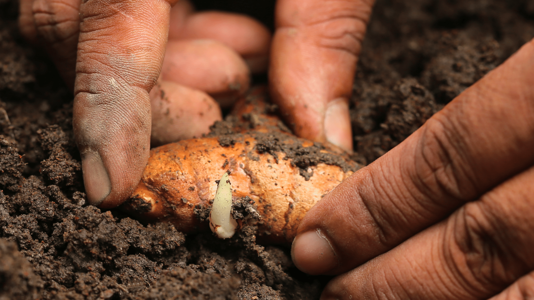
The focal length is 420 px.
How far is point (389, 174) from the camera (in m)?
0.091
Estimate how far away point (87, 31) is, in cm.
10.4
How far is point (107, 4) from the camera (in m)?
0.102
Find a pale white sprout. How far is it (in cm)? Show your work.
Pixel: (222, 210)
Endpoints: (222, 238), (225, 172)
Apparent size = sqrt((225 - 222)**2 + (238 - 172)**2) = 66 px
Physical size ~ 1.6 cm
Distance from the camera = focal length * physical size / apparent size = 420 * 1.6 / 66 = 10.2 cm
